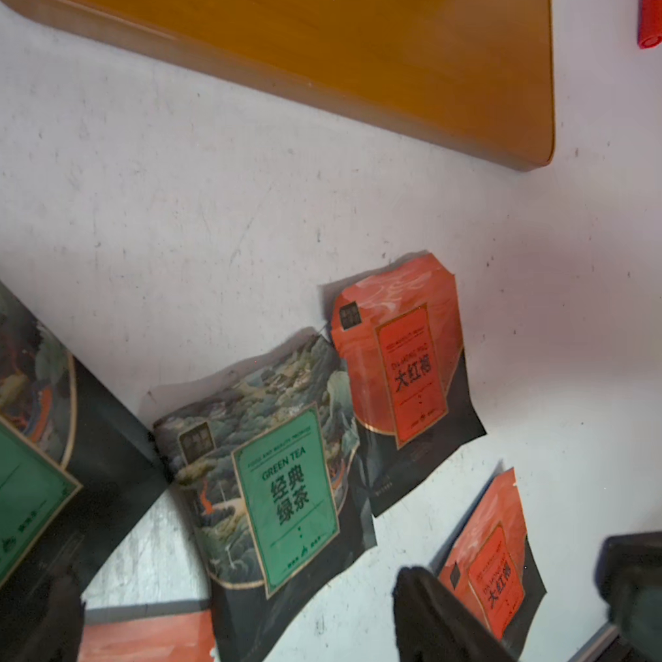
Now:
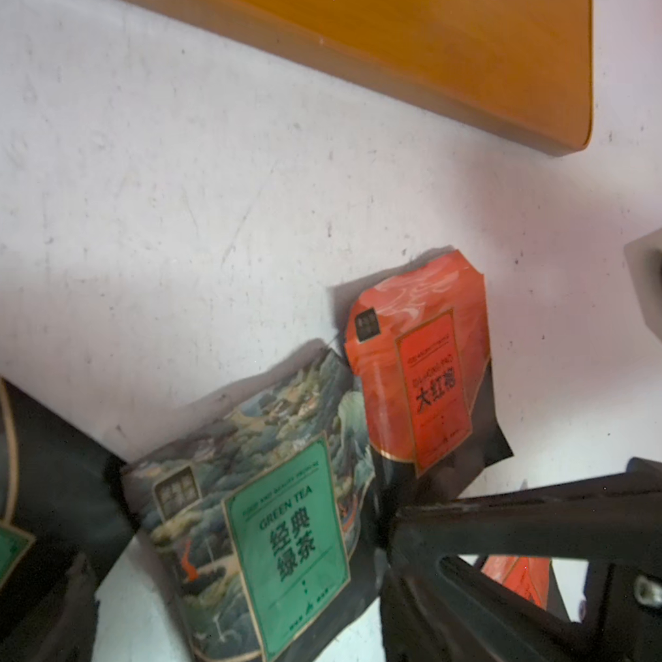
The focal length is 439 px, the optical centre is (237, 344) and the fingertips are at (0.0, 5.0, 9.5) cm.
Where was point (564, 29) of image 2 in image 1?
[525, 62]
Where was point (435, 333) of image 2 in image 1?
[410, 324]
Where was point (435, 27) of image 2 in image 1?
[408, 67]
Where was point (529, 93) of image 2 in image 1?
[496, 118]
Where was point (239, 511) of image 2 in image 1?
[246, 463]
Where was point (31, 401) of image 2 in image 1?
[88, 373]
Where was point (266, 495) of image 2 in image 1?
[267, 451]
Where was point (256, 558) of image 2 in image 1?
[259, 503]
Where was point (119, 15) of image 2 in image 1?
[150, 69]
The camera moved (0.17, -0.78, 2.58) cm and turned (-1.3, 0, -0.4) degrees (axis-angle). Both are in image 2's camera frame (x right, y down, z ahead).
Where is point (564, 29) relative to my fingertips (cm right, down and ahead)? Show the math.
Same point in image 1: (525, 62)
Lens distortion: small
With the camera's turn undone = (525, 62) rotated by (1.3, 0, 0.4) degrees = (531, 50)
Parallax in x = 531 - 564 = -33 px
Pixels from centre = 531 - 237 = 294 px
Depth = (focal length · move right - pixels from centre · move ahead) / parallax = (439 · 0.17 - 294 · 2.58) / (-33) = (74.63 - 758.52) / (-33) = -683.89 / (-33) = 20.7 cm
Right of the camera ≈ 15.5 cm
Down from the camera ≈ -14.0 cm
From the fingertips = (right, down, depth) - fingertips = (15.5, -14.0, 20.7) - (0.0, 5.0, 9.5) = (15.5, -19.0, 11.2) cm
Would the fingertips close on that exact spot? no
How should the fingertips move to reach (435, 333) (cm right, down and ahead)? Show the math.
Same point in image 1: (410, 324)
Lens distortion: small
With the camera's turn undone = (410, 324) rotated by (1.3, 0, 0.4) degrees = (410, 315)
Parallax in x = 410 - 435 = -25 px
Pixels from centre = 410 - 237 = 173 px
Depth = (focal length · move right - pixels from centre · move ahead) / parallax = (439 · 0.17 - 173 · 2.58) / (-25) = (74.63 - 446.34) / (-25) = -371.71 / (-25) = 14.9 cm
Right of the camera = (x - centre x) · depth / focal length = (435 - 237) · 14.9 / 439 = 6.7 cm
Down from the camera = (y - centre y) · depth / focal length = (333 - 344) · 14.9 / 439 = -0.4 cm
From the fingertips = (right, down, depth) - fingertips = (6.7, -0.4, 14.9) - (0.0, 5.0, 9.5) = (6.7, -5.4, 5.4) cm
Would the fingertips close on that exact spot? no
